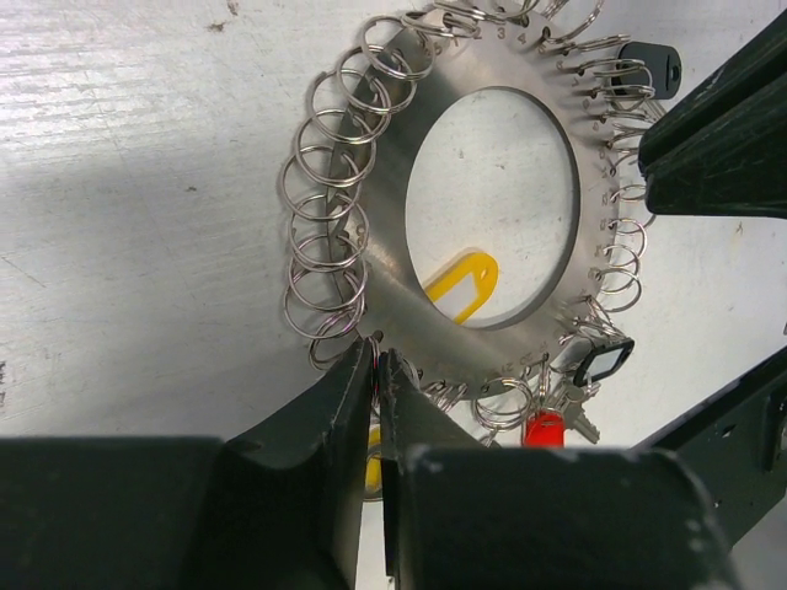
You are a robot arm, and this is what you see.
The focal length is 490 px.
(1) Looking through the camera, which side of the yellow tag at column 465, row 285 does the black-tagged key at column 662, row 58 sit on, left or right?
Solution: right
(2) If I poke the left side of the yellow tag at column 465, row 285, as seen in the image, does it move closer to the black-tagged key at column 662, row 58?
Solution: yes
